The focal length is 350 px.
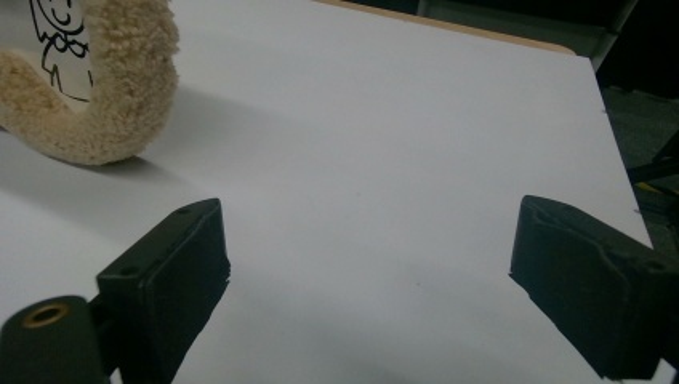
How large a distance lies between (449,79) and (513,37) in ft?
0.723

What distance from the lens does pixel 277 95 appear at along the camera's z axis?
0.864ft

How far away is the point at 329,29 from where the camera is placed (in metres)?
0.377

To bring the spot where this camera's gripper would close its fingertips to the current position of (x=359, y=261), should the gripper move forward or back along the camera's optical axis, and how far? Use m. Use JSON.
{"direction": "forward", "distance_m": 0.046}

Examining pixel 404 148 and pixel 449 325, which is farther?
pixel 404 148

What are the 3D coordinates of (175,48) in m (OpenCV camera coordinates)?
(-0.073, -0.064, 0.155)

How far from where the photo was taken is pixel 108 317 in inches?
2.42

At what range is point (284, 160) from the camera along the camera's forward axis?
0.679 feet

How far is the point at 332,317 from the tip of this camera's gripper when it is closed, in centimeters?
5.2

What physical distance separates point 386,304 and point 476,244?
2.34 inches

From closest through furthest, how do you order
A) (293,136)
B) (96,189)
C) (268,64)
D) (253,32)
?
(96,189) < (293,136) < (268,64) < (253,32)

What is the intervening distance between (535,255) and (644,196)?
1.415 m

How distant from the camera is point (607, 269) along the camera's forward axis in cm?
6.6

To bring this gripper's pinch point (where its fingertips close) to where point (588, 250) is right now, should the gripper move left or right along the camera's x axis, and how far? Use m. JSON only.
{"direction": "right", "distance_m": 0.042}

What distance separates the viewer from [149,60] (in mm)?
145

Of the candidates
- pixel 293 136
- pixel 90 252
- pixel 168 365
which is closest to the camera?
pixel 168 365

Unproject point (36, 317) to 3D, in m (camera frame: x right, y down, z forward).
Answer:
(-0.051, 0.021, 0.059)

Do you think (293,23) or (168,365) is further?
(293,23)

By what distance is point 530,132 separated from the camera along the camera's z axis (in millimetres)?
254

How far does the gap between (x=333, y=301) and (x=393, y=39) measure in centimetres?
31.5

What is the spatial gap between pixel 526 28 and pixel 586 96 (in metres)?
1.442

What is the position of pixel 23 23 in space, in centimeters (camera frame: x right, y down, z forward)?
(-16.4, -8.7, 18.0)

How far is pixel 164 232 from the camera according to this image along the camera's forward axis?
76 mm

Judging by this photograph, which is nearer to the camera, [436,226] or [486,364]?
[486,364]

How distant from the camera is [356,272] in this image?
15.4 cm

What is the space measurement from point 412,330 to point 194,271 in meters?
0.094

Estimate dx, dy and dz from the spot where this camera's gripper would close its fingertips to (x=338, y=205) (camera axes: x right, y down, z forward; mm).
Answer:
(-9, 1, 71)
